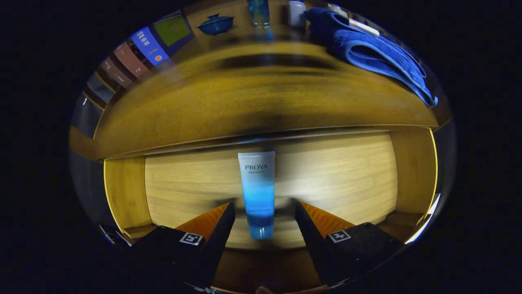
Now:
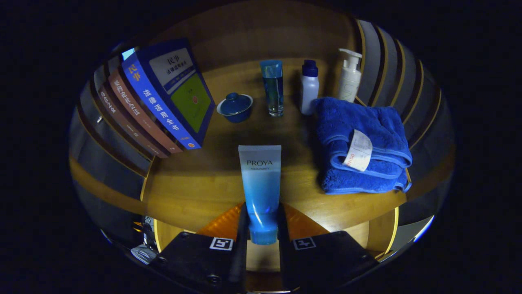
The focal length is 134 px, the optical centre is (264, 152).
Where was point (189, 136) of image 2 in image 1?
[158, 48]
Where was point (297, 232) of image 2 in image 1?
on the gripper
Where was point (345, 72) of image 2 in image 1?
out of view
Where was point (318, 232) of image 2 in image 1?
on the gripper
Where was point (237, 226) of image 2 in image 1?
on the gripper
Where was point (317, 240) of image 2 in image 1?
on the gripper
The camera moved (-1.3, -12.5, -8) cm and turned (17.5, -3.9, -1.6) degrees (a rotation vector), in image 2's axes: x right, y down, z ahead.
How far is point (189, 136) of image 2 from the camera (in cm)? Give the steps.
Match in image 1: (158, 48)
Lens distortion: too large to triangulate
Estimated depth: about 22.1 cm
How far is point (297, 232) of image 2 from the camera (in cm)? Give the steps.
Match in image 1: it moves with the camera, so can't triangulate
Estimated depth: about 7.6 cm
